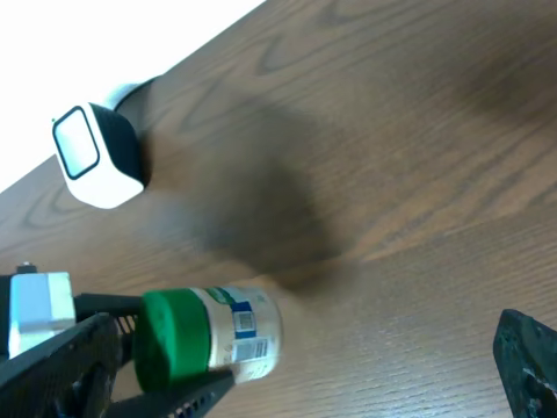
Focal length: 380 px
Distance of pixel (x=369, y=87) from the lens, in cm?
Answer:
36.8 cm
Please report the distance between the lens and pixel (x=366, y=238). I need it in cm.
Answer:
34.0 cm
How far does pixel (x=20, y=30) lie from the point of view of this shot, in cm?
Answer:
46.8 cm
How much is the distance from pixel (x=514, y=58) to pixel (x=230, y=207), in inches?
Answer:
12.3 in
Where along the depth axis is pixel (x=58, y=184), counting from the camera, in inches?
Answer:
26.2 in
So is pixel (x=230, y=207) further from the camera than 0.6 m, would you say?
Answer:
nope
